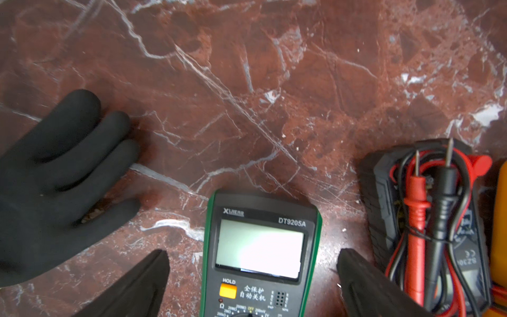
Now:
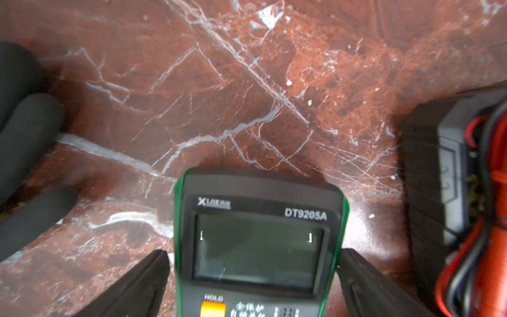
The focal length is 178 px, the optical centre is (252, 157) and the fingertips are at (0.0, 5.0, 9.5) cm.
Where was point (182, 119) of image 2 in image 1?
[212, 156]
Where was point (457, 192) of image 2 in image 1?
[389, 211]
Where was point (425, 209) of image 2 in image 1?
[376, 224]
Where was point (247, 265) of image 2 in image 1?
[253, 257]
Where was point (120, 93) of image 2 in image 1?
[174, 139]
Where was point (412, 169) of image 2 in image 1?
[366, 196]
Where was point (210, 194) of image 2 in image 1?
[231, 206]
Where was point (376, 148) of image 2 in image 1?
[344, 181]
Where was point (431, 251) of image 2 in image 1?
[383, 257]
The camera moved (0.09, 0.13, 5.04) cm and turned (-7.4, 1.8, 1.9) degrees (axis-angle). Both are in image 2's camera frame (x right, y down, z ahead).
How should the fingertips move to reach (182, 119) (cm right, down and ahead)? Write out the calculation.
In image 1: (212, 156)
Lens distortion: small
Without the rotation = (212, 156) rotated by (7.4, -1.8, -1.9) degrees = (205, 134)
Disparity in x = 205 - 182 = 23 px
Pixels from centre = 205 - 252 = -47 px
Depth = (focal length · move right - pixels from centre · move ahead) / disparity = (178 · 0.09 - (-47) · 5.04) / 23 = (16.02 - (-236.88)) / 23 = 252.9 / 23 = 11.0 cm
Right of the camera ≈ -4.3 cm
Down from the camera ≈ -2.2 cm
Offset = (right, down, depth) - fingertips = (-4.3, -2.2, 11.0) - (0.0, 5.0, 9.5) = (-4.3, -7.2, 1.5) cm
Between the fingers? no
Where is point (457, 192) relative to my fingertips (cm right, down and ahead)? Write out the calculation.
In image 1: (389, 211)
Lens distortion: small
Without the rotation = (389, 211) rotated by (7.4, -1.8, -1.9) degrees = (378, 182)
Disparity in x = 378 - 457 = -79 px
Pixels from centre = 378 - 252 = 126 px
Depth = (focal length · move right - pixels from centre · move ahead) / disparity = (178 · 0.09 - 126 · 5.04) / (-79) = (16.02 - 635.04) / (-79) = -619.02 / (-79) = 7.8 cm
Right of the camera ≈ 9.1 cm
Down from the camera ≈ 1.4 cm
Offset = (right, down, depth) - fingertips = (9.1, 1.4, 7.8) - (0.0, 5.0, 9.5) = (9.1, -3.6, -1.7) cm
Between the fingers? no
